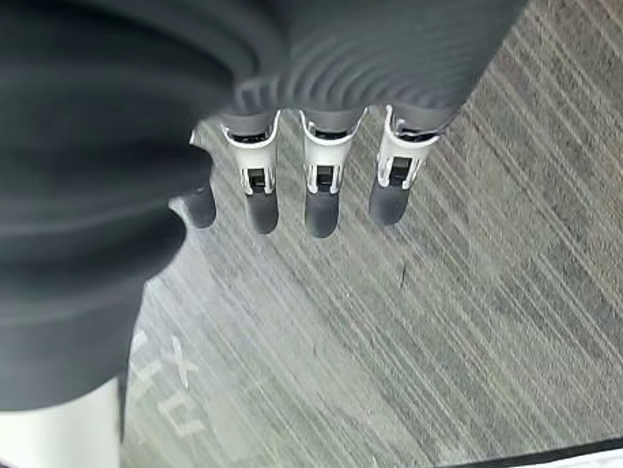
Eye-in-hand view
> How far back from the lens is pixel (x=391, y=293)? Measure in millimeters. Roughly is fine. Answer in JSON.
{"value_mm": 811}
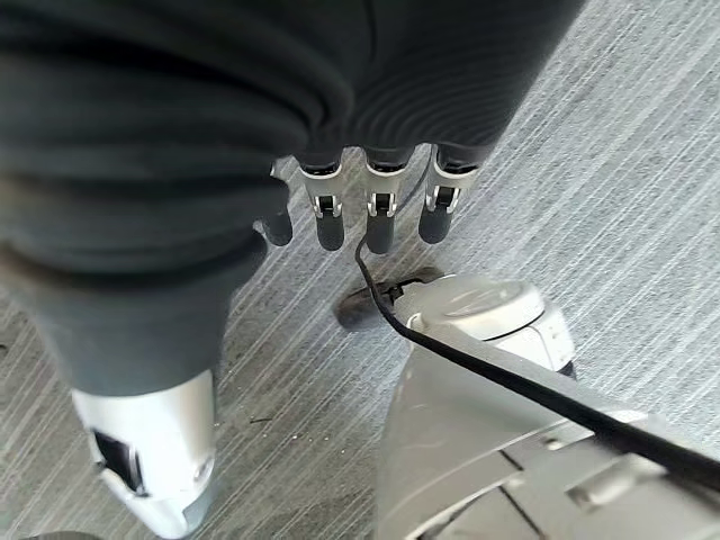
> How far back from the lens is pixel (x=618, y=177)? Measure in millimeters. Roughly is fine. Answer in JSON.
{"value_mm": 522}
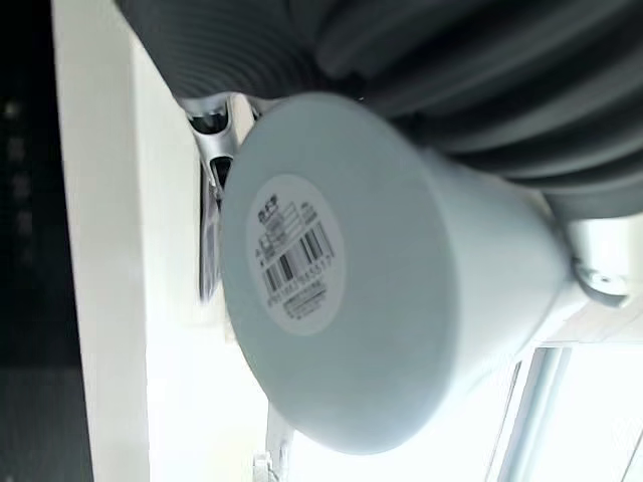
> How far back from the lens is pixel (x=301, y=310)? Measure in millimeters. Roughly is fine. Answer in JSON.
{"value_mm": 81}
